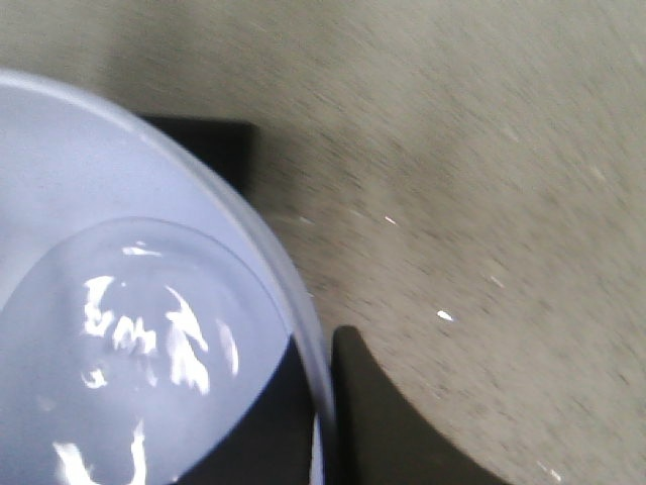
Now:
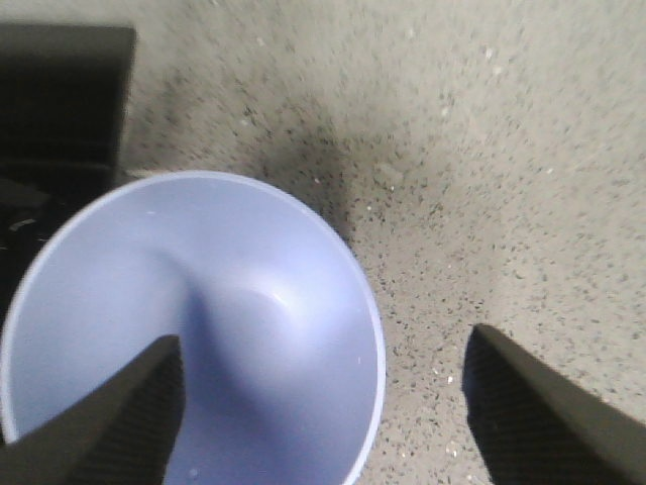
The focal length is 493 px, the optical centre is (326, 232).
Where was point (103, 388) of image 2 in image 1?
on the gripper
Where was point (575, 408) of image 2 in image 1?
on the gripper
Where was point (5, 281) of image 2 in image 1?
hidden
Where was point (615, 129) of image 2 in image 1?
out of view
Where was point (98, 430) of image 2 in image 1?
on the gripper
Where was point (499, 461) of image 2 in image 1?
on the gripper
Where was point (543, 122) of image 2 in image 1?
out of view
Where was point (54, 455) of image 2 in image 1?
on the gripper
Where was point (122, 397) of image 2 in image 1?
on the gripper
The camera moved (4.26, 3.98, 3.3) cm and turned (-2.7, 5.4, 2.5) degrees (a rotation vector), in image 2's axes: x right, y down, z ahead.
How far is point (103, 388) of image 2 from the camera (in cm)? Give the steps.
Same point in image 1: it moves with the camera, so can't triangulate
Depth by eye ≈ 8.7 cm
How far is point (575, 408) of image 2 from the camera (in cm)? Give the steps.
Same point in image 1: it moves with the camera, so can't triangulate
Depth by eye ≈ 7.8 cm
